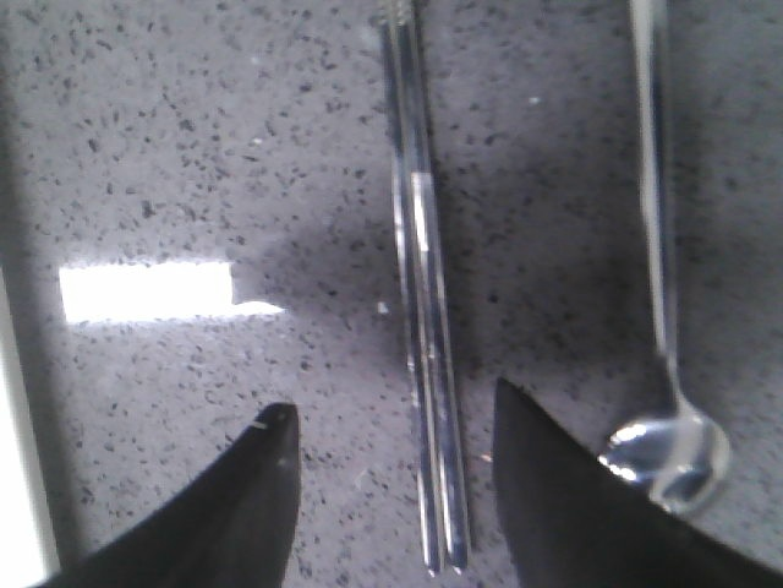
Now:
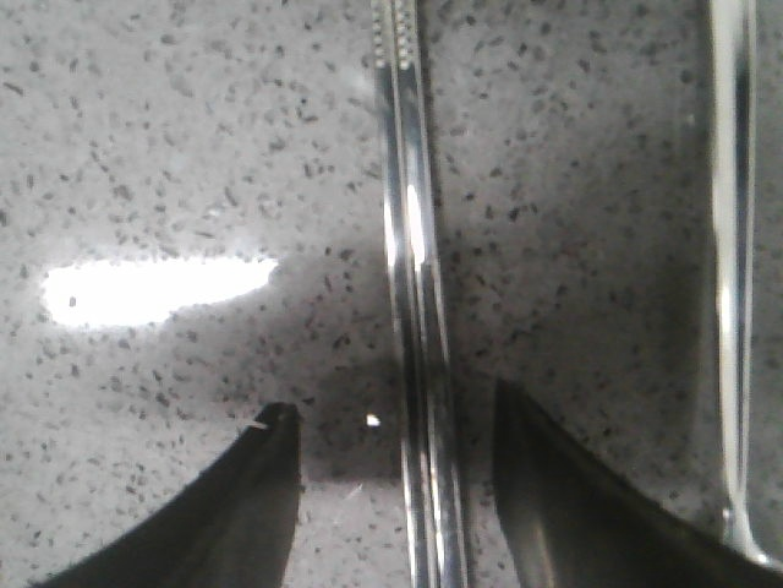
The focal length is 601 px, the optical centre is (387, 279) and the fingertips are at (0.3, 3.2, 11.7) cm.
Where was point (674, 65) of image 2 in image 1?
[607, 22]
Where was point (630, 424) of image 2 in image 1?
[585, 309]
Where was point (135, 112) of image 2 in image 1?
[197, 62]
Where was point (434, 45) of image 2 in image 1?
[424, 9]
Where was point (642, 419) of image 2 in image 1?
[594, 305]
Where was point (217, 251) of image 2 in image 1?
[259, 171]
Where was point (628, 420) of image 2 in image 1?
[583, 306]
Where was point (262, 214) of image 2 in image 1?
[294, 142]
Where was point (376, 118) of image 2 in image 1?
[381, 65]
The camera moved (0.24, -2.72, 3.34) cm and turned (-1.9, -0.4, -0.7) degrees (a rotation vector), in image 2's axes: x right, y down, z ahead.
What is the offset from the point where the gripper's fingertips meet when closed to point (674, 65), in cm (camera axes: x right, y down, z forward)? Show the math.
Same point in image 1: (607, 22)
Lens distortion: small
With the camera's turn undone = (607, 22) rotated by (1.9, 0.4, 0.7) degrees = (618, 0)
Shift in y = 0 - 65 = -65 px
Pixels from centre = 0 - 279 = -279 px
Depth = (focal length * move down - pixels from centre * move ahead) / shift = (601 * (-2.72) - (-279) * 3.34) / (-65) = (-1634.72 - (-931.86)) / (-65) = -702.86 / (-65) = 10.8 cm
Right of the camera = (x - centre x) * depth / focal length = (674 - 387) * 10.8 / 601 = 5.2 cm
Down from the camera = (y - centre y) * depth / focal length = (65 - 279) * 10.8 / 601 = -3.8 cm
Offset = (right, down, depth) - fingertips = (5.2, -3.8, 10.8) - (0.3, 3.2, 11.7) = (4.9, -7.0, -0.9) cm
Would closing now pinch that exact spot? no
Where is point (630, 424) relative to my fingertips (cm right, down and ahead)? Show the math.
Same point in image 1: (585, 309)
Lens distortion: small
With the camera's turn undone = (585, 309) rotated by (1.9, 0.4, 0.7) degrees = (589, 292)
Shift in y = 292 - 424 = -132 px
Pixels from centre = 292 - 279 = 13 px
Depth = (focal length * move down - pixels from centre * move ahead) / shift = (601 * (-2.72) - 13 * 3.34) / (-132) = (-1634.72 - 43.42) / (-132) = -1678.14 / (-132) = 12.7 cm
Right of the camera = (x - centre x) * depth / focal length = (630 - 387) * 12.7 / 601 = 5.1 cm
Down from the camera = (y - centre y) * depth / focal length = (424 - 279) * 12.7 / 601 = 3.1 cm
Offset = (right, down, depth) - fingertips = (5.1, 3.1, 12.7) - (0.3, 3.2, 11.7) = (4.8, -0.1, 1.0) cm
Would closing now pinch that exact spot? maybe
